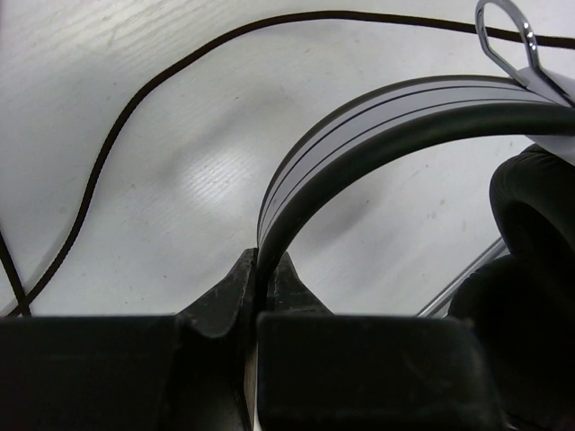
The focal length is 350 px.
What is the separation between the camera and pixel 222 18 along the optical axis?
203 millimetres

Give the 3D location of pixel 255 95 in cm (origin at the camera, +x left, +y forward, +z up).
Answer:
(1.6, 22.8, 8.0)

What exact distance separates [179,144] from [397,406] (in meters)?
0.21

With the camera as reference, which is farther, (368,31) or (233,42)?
(368,31)

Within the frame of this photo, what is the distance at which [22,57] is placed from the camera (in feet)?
0.56

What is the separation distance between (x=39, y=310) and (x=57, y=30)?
16.0 centimetres

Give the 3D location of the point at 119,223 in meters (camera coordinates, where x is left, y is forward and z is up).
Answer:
(0.100, 0.218, -0.003)

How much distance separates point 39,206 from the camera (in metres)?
0.20

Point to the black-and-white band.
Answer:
(377, 117)

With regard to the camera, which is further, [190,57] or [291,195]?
[190,57]

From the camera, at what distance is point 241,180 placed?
244 millimetres

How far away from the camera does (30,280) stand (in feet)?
0.68

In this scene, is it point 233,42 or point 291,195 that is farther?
point 233,42

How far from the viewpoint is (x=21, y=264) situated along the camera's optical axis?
0.20 metres

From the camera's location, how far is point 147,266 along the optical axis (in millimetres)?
236

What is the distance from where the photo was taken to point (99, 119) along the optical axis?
19.4cm

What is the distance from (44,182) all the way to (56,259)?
0.157 ft

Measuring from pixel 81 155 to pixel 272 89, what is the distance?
0.12m
